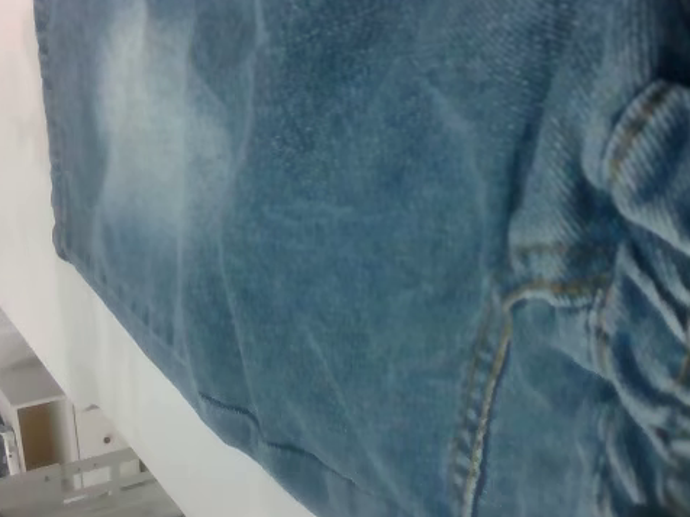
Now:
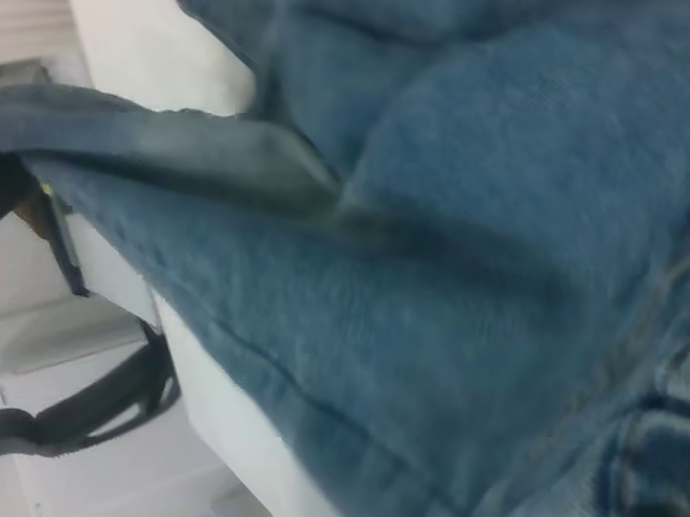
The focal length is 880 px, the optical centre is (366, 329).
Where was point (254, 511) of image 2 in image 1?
[43, 388]
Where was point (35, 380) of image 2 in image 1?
out of view
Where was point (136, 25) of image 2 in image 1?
out of view
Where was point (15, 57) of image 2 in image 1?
out of view
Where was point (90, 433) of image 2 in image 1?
out of view
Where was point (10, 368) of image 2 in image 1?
out of view
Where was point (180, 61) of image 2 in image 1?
out of view
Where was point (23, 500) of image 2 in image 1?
out of view
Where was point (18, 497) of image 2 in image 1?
out of view
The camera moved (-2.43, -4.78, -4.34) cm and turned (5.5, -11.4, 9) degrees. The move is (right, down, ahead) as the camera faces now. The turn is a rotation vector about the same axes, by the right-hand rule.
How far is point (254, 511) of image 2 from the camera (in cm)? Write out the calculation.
Same point in image 1: (43, 388)
Lens distortion: small
With the camera's turn undone = (43, 388) rotated by (-5.5, 11.4, -9) degrees = (246, 503)
Disparity in x = 246 − 254 = -8 px, too small to triangulate
Depth ≈ 336.6 cm
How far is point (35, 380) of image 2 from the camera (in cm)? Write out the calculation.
Same point in image 1: out of view, so can't triangulate
Depth ≈ 283.0 cm
